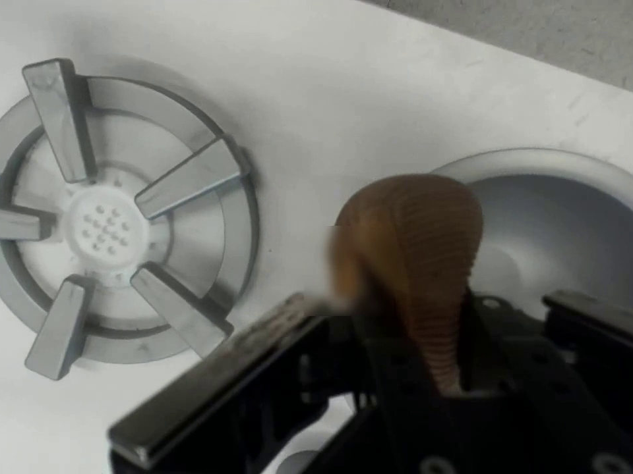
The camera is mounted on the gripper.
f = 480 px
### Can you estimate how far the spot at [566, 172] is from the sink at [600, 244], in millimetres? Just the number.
36

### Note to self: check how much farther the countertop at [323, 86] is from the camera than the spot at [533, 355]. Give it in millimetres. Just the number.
105

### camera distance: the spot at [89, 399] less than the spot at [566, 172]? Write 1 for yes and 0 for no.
0

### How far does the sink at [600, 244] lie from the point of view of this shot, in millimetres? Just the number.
205

